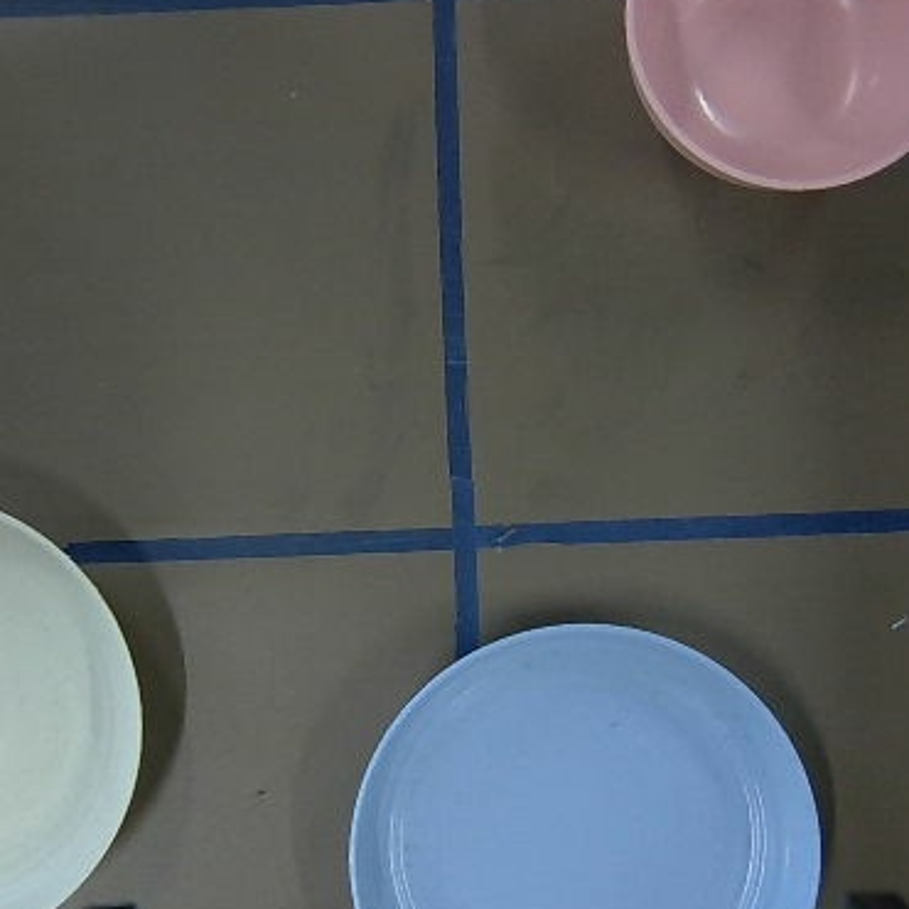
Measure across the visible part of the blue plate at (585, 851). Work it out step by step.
Physical size ≈ 20.2 cm
Edge pixels: (350, 857), (824, 857)
Apparent size = 824 - 350 = 474 px
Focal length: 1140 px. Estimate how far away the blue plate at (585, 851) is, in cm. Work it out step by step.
Distance = focal length · physical size / apparent size = 1140 · 20.2 / 474 = 48.6 cm
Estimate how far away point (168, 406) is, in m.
0.50
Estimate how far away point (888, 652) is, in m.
0.50
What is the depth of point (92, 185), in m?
0.50
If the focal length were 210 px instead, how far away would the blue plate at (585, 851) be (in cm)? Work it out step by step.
Distance = focal length · physical size / apparent size = 210 · 20.2 / 474 = 8.9 cm
